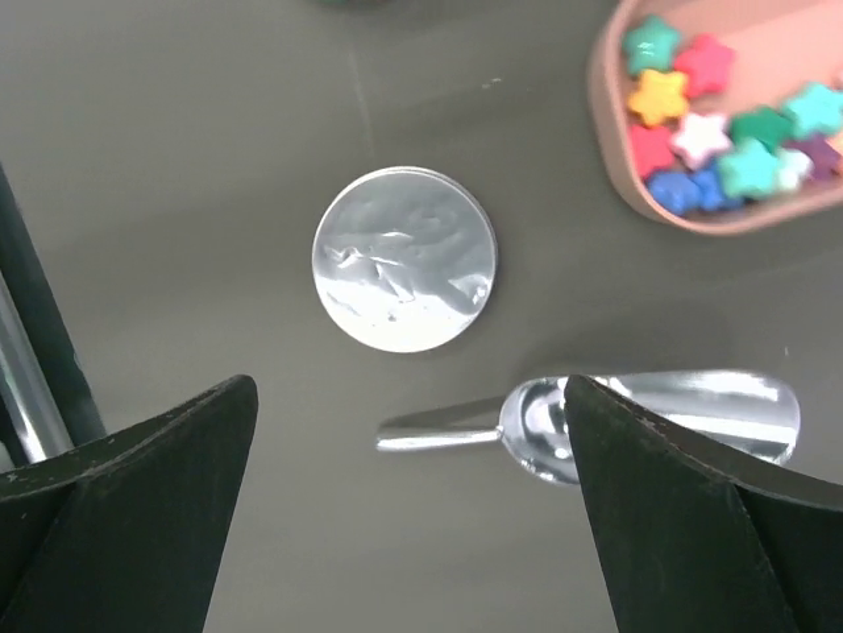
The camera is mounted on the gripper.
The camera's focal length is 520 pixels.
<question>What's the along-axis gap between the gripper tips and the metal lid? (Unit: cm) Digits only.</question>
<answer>10.7</answer>
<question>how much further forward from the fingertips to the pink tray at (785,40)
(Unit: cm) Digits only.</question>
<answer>14.6</answer>
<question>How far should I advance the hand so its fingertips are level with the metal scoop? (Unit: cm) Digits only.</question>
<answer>2.0</answer>
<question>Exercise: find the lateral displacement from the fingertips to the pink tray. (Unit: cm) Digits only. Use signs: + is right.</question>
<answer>+15.7</answer>
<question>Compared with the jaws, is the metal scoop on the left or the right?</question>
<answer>right</answer>
